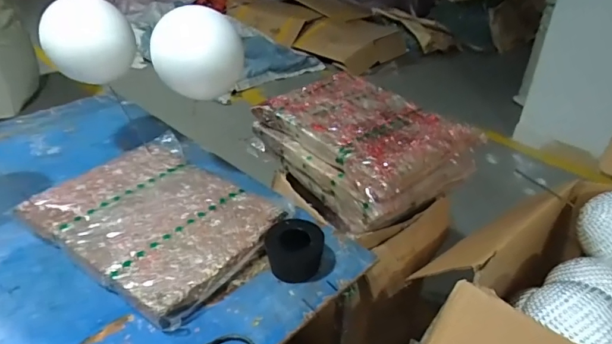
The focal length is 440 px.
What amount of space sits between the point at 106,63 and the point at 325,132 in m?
0.575

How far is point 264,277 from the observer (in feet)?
2.935

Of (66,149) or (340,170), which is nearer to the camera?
(340,170)

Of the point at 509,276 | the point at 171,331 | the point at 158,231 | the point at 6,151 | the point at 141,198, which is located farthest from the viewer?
the point at 6,151

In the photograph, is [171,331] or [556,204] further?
[556,204]

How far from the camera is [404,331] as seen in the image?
1.462m

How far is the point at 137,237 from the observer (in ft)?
3.009

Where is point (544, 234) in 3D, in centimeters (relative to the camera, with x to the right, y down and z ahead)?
(68.4, 18.1, 121.1)

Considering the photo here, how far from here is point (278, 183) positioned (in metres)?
1.268

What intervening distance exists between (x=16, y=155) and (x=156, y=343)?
0.858m

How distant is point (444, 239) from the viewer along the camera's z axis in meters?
1.305

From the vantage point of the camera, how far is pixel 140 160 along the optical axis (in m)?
1.167

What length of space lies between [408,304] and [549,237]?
0.496m

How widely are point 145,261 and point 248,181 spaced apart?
1.374ft

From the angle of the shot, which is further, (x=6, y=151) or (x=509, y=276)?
(x=6, y=151)

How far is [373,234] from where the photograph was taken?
1.048m

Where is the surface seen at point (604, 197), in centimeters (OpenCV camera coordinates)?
(75.2, 6.4, 105.7)

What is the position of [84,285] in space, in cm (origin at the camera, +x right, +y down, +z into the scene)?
(-44.0, 22.7, 89.7)

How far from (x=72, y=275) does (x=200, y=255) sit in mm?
282

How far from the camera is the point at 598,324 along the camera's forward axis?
789 millimetres

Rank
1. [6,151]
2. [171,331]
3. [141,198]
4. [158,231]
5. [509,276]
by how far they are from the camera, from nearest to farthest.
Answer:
[171,331]
[158,231]
[141,198]
[509,276]
[6,151]

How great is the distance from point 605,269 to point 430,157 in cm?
50.1

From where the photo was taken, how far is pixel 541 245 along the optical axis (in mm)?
1233
